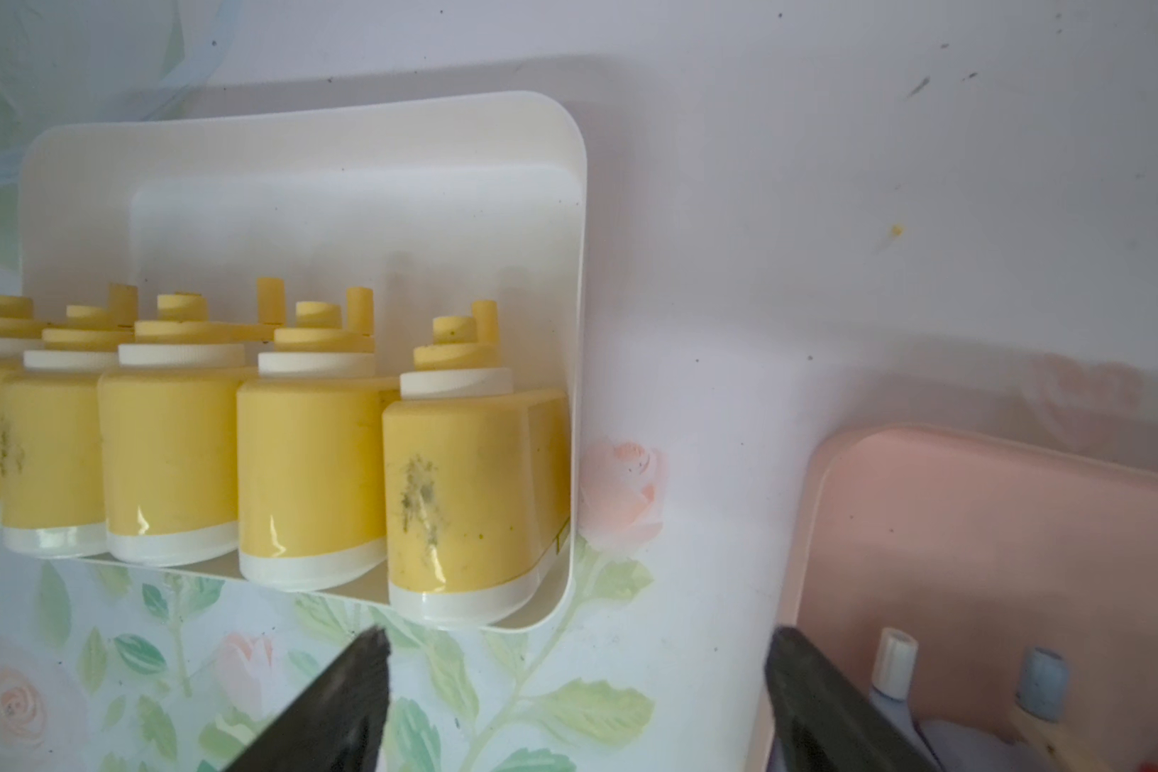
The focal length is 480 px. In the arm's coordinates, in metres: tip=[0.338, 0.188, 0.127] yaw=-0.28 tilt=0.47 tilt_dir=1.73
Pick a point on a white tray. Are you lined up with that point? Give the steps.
White tray: pixel (427, 199)
Going straight down, the gripper lands at: (639, 488)
Offset right in the image ≈ -0.099 m
Offset up in the image ≈ 0.121 m
Image right, in the arm's axes = (cos(yaw), sin(yaw)) = (cos(-0.28), sin(-0.28)) = (0.961, -0.276)
Image up, in the arm's axes = (-sin(yaw), cos(yaw)) = (0.276, 0.961)
Move = offset right × image right + offset up × image up = -0.099 × (0.961, -0.276) + 0.121 × (0.276, 0.961) = (-0.062, 0.144) m
Goal = tip + move = (0.338, 0.188) + (-0.062, 0.144) = (0.276, 0.332) m
Length of the move = √((-0.062)² + 0.144²) = 0.157 m
Lined up (within 0.02 m)? 0.157 ≥ 0.02, so no
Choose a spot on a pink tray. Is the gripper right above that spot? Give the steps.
Pink tray: pixel (990, 545)
Going straight down, the gripper lands at: (639, 488)
Offset right in the image ≈ 0.132 m
Offset up in the image ≈ -0.012 m
Image right, in the arm's axes = (cos(yaw), sin(yaw)) = (cos(-0.28), sin(-0.28)) = (0.961, -0.276)
Image up, in the arm's axes = (-sin(yaw), cos(yaw)) = (0.276, 0.961)
Move = offset right × image right + offset up × image up = 0.132 × (0.961, -0.276) + (-0.012) × (0.276, 0.961) = (0.124, -0.048) m
Goal = tip + move = (0.338, 0.188) + (0.124, -0.048) = (0.462, 0.140) m
Length of the move = √(0.124² + (-0.048)²) = 0.133 m
Lined up (within 0.02 m)? 0.133 ≥ 0.02, so no
